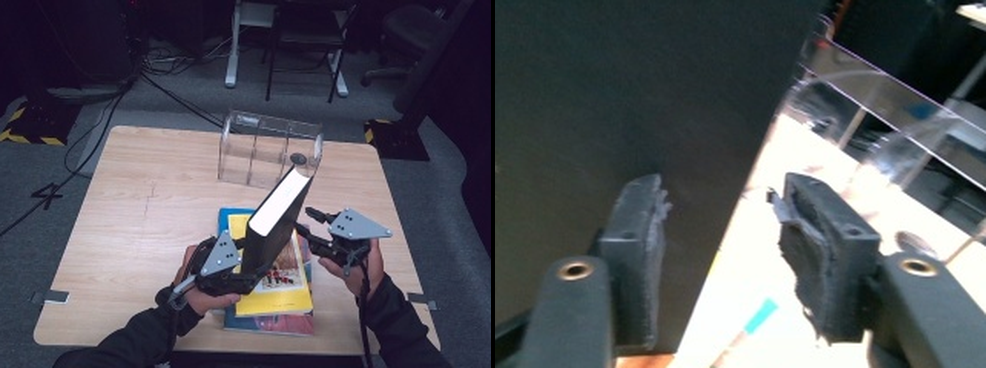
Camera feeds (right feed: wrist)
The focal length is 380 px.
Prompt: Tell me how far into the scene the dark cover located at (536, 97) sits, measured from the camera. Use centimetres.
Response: It's roughly 9.8cm from the lens.

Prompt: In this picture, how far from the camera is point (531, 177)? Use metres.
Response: It's 0.112m away.

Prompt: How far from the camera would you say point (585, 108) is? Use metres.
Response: It's about 0.103m away.

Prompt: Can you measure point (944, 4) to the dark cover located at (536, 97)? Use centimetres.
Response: Roughly 170.8cm in a straight line.

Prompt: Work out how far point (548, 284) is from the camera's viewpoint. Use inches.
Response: Roughly 2.4in.

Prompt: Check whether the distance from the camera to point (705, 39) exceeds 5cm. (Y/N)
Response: Y.

